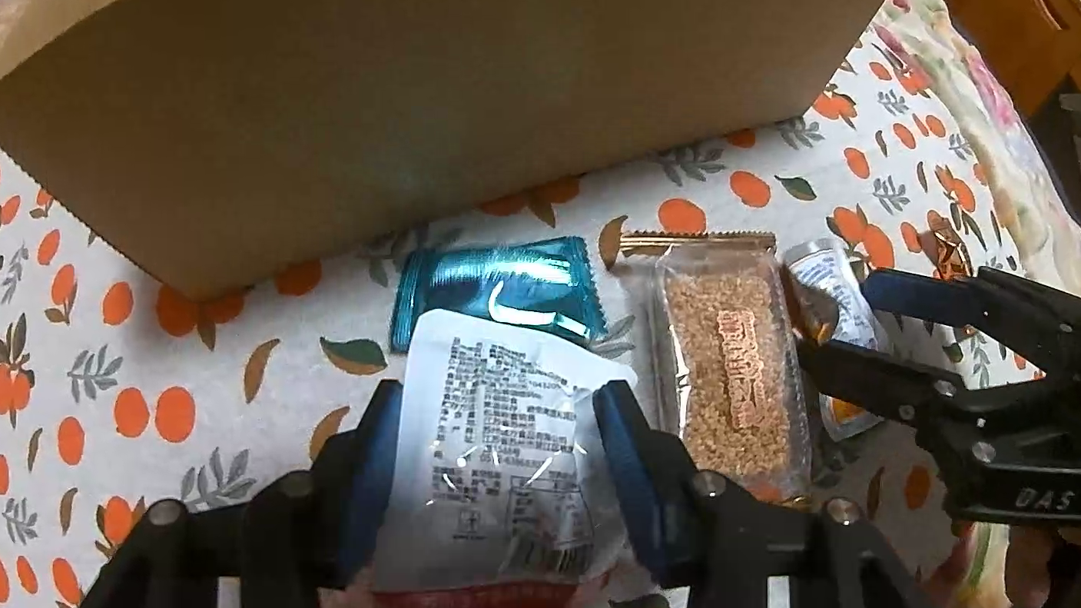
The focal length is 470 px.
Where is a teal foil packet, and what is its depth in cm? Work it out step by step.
Pixel: (541, 284)
Edge pixels: (396, 298), (595, 290)
Size in pixels = sqrt((595 - 396)^2 + (298 - 290)^2) = 199 px
Physical size: about 6.7 cm
Distance from the camera = focal length * physical size / size in pixels = 470 * 6.7 / 199 = 15.8 cm
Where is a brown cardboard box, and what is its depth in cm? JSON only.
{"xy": [357, 16], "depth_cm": 8.0}
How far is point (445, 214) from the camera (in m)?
0.172
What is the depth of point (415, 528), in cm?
9.2
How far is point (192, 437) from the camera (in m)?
0.136
